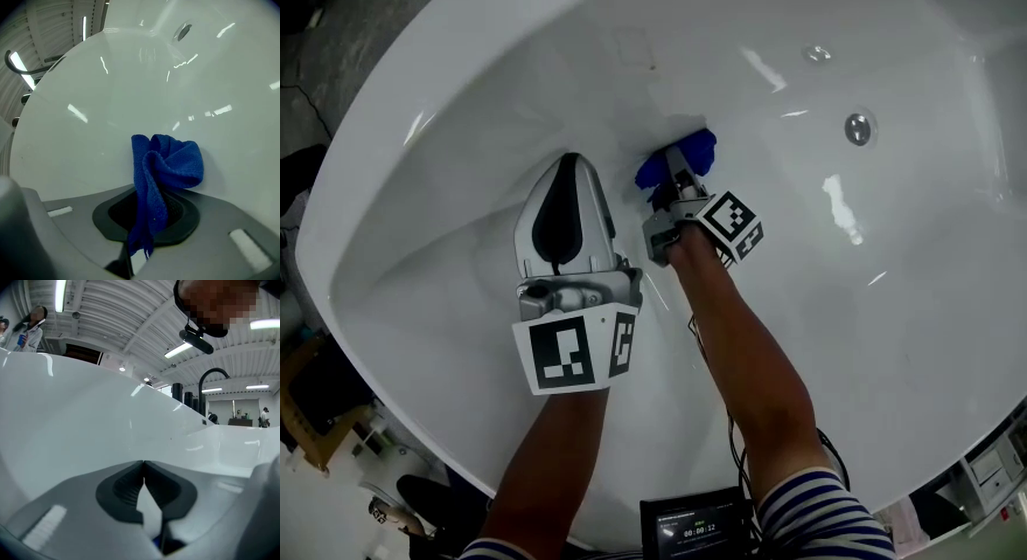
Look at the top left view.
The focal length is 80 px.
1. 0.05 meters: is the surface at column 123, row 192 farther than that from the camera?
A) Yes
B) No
A)
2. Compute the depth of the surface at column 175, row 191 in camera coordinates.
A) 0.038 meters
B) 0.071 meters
B)
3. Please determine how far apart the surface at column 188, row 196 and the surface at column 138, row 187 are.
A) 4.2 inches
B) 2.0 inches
B)
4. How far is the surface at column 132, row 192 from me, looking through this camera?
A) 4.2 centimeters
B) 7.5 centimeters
B)
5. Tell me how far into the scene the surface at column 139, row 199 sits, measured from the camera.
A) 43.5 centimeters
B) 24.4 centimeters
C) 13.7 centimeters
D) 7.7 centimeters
D)
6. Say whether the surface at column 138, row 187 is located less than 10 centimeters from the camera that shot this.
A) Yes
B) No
A)
